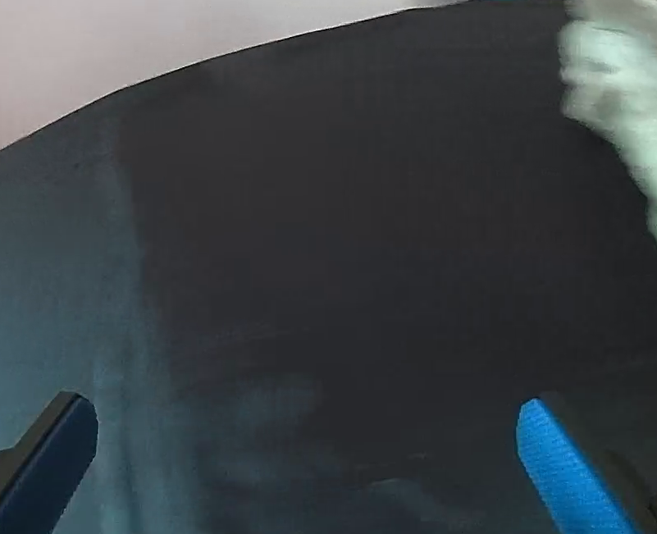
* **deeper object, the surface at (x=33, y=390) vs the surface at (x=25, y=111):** The surface at (x=25, y=111).
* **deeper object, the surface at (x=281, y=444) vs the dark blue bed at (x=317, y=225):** The dark blue bed at (x=317, y=225).
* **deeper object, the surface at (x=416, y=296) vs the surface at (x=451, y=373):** The surface at (x=416, y=296).
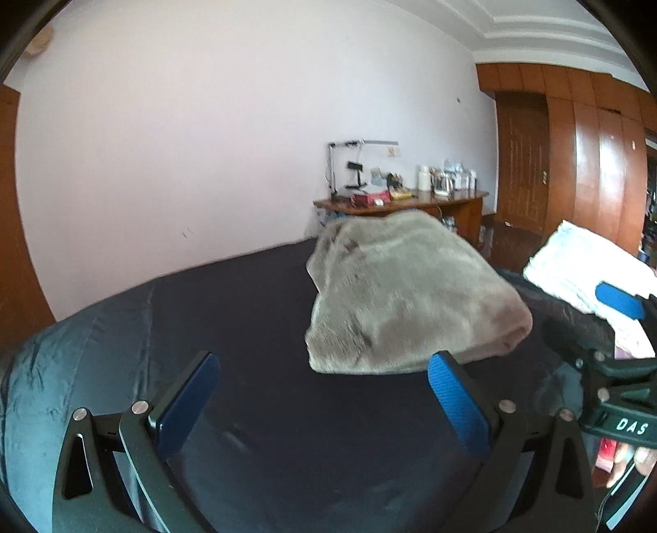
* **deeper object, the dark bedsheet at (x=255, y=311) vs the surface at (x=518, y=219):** The surface at (x=518, y=219).
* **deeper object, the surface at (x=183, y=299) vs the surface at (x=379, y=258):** The surface at (x=183, y=299).
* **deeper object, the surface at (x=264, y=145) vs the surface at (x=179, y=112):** The surface at (x=264, y=145).
